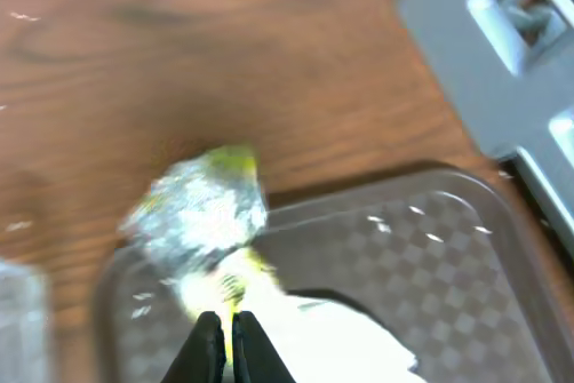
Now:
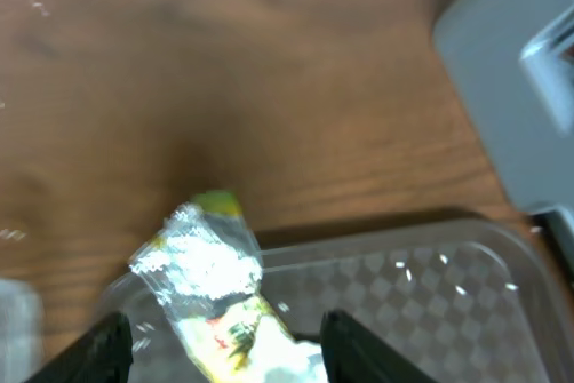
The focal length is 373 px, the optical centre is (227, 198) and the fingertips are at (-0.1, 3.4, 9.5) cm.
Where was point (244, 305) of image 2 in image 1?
[239, 256]
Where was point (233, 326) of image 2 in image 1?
[227, 275]
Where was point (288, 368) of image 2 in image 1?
[279, 316]
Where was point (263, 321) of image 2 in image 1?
[255, 275]
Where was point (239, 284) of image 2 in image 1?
[237, 233]
